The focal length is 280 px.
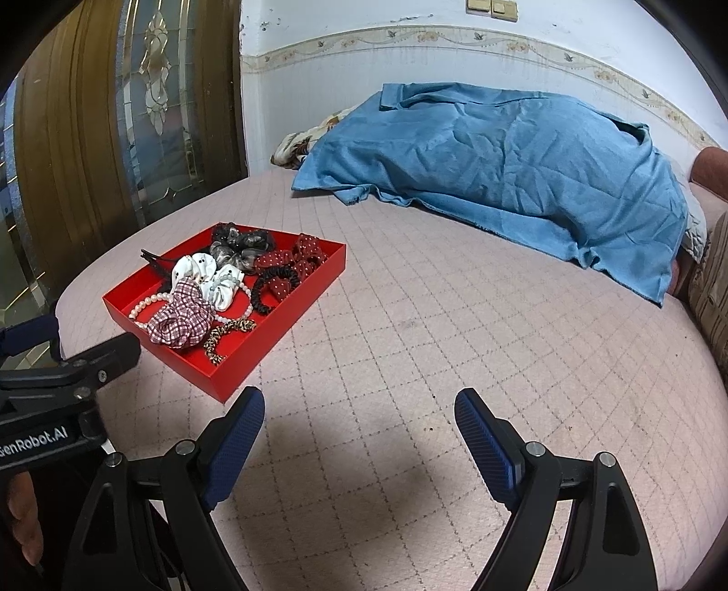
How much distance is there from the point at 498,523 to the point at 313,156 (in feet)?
2.656

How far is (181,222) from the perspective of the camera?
53.8 centimetres

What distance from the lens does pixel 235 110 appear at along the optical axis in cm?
91.5

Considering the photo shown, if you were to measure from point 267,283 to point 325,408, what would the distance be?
0.158m

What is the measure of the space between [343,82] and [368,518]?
1.198 m

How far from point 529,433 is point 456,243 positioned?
341 mm

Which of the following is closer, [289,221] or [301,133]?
[289,221]

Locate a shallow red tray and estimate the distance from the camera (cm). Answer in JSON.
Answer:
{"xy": [254, 347], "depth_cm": 22.3}

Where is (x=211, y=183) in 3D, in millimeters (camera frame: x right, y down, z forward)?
(-659, -580, 1026)

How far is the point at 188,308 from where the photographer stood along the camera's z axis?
0.223 m

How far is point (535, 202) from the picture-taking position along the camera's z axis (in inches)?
18.30

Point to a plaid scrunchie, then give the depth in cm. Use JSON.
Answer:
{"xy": [182, 318], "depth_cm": 21.3}

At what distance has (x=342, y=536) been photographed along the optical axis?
0.131m

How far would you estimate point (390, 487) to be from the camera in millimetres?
157

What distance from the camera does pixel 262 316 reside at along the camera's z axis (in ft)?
0.923

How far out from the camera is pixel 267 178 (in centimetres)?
74.6

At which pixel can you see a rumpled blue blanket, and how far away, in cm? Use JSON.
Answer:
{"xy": [501, 164], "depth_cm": 46.5}

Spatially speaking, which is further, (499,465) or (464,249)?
(464,249)

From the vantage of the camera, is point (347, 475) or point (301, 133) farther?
point (301, 133)

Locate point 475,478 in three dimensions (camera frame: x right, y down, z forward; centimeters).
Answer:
(8.1, 11.6, 15.8)
